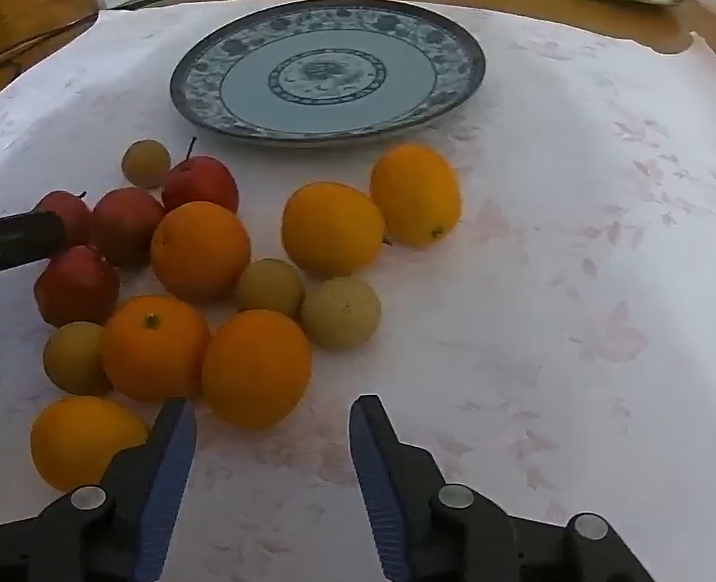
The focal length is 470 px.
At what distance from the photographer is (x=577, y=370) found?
0.479ft

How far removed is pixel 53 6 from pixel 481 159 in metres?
0.513

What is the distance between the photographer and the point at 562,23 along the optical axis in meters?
0.307

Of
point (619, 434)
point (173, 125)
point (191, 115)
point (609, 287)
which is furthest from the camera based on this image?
point (173, 125)

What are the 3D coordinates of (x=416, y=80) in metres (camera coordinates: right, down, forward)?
(0.036, -0.115, 0.239)

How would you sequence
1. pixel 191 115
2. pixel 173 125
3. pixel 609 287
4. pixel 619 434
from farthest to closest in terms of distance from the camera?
1. pixel 173 125
2. pixel 191 115
3. pixel 609 287
4. pixel 619 434

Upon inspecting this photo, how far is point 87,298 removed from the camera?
0.143 metres

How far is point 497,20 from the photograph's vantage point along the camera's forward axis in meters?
0.306

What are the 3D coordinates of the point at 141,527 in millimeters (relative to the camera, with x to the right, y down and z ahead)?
(-34, 40, 65)

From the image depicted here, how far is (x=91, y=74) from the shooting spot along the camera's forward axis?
294 millimetres

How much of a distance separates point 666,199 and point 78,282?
25.4cm

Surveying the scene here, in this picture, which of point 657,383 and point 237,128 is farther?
point 237,128

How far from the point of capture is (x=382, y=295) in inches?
6.56

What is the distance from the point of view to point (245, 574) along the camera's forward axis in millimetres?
113

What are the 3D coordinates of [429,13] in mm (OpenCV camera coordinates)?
(54, -180, 266)

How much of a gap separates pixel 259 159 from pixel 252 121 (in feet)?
0.089

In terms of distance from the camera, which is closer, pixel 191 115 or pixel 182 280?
pixel 182 280

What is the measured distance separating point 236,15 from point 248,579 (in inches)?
15.73

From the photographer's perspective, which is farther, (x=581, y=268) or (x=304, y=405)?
(x=581, y=268)

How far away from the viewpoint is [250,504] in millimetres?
126

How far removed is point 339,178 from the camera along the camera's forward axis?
20.3 centimetres

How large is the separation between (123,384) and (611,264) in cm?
18.4

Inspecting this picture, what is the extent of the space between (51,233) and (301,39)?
0.697 ft
